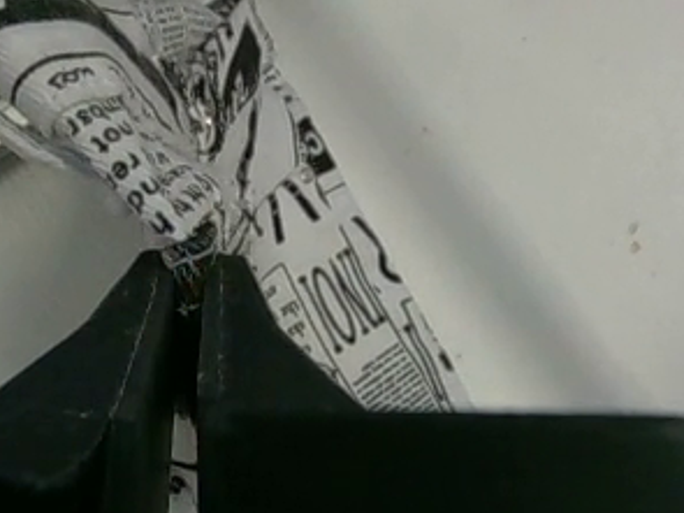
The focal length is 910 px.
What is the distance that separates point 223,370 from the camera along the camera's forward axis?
95 millimetres

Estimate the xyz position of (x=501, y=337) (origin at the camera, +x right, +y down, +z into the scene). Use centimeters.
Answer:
(8.4, 4.2, 50.7)

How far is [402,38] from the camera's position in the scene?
1.713 feet

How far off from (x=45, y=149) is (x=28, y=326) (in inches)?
11.85

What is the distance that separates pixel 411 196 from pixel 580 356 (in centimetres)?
12.8

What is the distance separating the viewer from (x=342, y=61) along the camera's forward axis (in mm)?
504

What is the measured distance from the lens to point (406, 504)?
33 millimetres

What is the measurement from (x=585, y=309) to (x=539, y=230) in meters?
0.050

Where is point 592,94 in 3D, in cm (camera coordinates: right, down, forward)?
(15.0, -9.9, 56.6)

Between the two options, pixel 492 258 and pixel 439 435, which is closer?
pixel 439 435

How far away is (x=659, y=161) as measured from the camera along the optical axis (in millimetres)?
574

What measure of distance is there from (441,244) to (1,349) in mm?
237

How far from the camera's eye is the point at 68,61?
129 millimetres

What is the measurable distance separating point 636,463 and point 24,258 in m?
0.415

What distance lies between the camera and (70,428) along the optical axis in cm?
7.8

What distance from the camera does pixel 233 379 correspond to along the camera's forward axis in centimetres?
9.2

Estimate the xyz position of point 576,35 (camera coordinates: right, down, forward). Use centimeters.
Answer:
(14.3, -13.7, 57.0)

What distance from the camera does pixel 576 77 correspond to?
564 mm
